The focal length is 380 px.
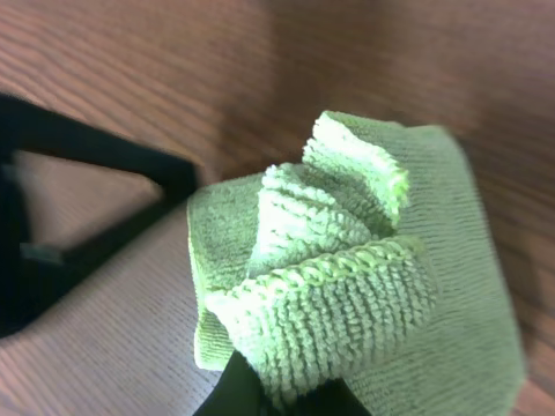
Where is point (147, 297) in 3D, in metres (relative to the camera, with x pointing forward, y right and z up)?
(0.242, -0.084, -0.058)

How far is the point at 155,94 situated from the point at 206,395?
199 millimetres

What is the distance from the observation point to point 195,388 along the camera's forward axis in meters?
0.22

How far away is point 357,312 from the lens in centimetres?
7.3

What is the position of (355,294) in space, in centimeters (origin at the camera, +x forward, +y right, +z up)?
(7.4, 1.5, -1.7)

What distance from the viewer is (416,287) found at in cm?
7.9

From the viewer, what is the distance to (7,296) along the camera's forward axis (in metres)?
0.10

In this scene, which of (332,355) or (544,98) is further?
(544,98)

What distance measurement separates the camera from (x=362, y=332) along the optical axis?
0.07 meters

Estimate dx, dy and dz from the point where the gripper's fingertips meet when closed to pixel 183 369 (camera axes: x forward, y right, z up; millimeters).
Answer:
(131, -56, -63)

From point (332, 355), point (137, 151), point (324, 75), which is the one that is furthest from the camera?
point (324, 75)

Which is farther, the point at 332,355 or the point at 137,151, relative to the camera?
the point at 137,151

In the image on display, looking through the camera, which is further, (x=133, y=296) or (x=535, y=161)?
(x=133, y=296)

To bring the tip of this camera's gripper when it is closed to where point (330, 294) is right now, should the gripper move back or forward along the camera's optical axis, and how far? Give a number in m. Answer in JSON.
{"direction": "back", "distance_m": 0.022}

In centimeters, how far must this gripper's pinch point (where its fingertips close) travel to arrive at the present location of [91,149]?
7.9

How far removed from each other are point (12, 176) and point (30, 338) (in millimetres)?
229

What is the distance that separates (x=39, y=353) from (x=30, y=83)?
0.710ft

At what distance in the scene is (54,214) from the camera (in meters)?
0.28

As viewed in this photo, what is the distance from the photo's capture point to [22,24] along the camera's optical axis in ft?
1.06

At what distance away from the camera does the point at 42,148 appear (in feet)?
0.34

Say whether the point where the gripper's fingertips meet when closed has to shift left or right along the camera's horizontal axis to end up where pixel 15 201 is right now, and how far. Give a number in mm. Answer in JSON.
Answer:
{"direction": "left", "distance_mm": 72}

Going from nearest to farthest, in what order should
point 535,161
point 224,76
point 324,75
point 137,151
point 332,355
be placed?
point 332,355, point 137,151, point 535,161, point 324,75, point 224,76

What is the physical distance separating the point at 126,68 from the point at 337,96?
0.16m

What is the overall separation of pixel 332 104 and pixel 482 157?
84 millimetres

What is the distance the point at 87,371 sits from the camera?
251 millimetres

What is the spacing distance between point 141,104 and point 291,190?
20.8 cm

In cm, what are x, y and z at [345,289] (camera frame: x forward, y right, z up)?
(7.4, 1.3, -1.6)
